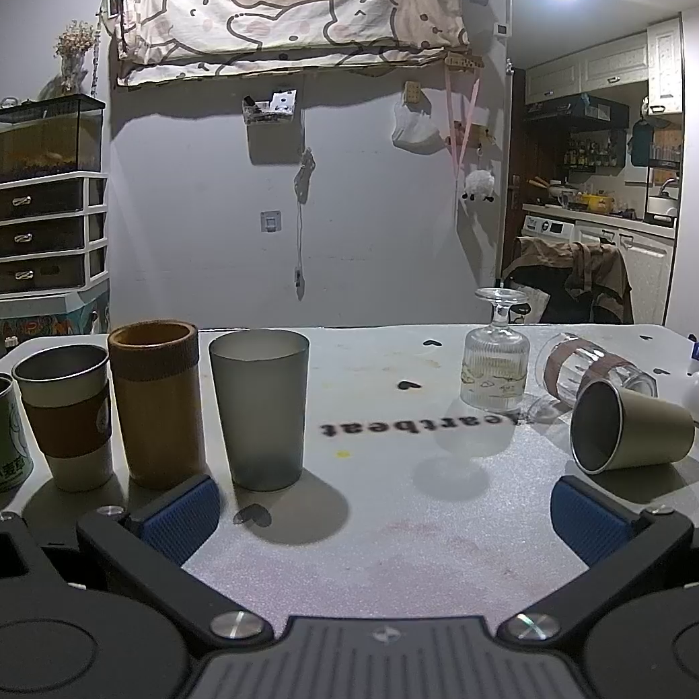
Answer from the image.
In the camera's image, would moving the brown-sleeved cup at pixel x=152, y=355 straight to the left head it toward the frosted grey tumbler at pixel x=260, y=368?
no
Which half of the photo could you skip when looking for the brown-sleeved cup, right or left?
right
